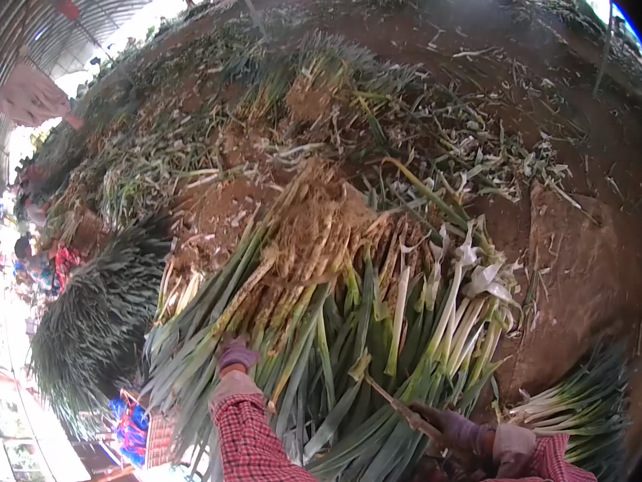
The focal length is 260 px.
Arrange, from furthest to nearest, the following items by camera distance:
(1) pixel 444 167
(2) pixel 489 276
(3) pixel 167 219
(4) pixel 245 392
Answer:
(3) pixel 167 219 > (1) pixel 444 167 > (2) pixel 489 276 > (4) pixel 245 392

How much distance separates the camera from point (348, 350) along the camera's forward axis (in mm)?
672

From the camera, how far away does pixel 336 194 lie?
30.80 inches

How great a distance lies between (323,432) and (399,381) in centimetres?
23.9

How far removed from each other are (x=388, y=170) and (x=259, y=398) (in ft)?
4.772

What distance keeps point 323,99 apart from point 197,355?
1838 millimetres

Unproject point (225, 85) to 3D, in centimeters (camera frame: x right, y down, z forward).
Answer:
(-108.4, -188.2, 260.9)

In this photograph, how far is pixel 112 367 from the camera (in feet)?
4.335

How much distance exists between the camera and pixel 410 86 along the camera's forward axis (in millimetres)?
1819

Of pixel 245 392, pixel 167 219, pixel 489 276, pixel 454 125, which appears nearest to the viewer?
pixel 245 392

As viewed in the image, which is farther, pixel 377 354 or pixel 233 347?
pixel 377 354

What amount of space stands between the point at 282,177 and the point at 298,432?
5.121ft

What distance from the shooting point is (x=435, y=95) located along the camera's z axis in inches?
70.51

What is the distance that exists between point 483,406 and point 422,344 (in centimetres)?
77.0

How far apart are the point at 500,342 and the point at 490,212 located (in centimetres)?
83.7

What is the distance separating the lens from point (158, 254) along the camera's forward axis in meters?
1.814

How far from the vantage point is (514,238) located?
1.264 metres

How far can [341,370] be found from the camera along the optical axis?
25.25 inches

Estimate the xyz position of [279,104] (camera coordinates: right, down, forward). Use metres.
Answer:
(-0.313, -1.096, 1.899)

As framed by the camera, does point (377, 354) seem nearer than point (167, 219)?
Yes

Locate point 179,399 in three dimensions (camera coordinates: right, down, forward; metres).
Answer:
(-0.476, 0.545, 0.687)

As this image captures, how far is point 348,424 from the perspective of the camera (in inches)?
22.01
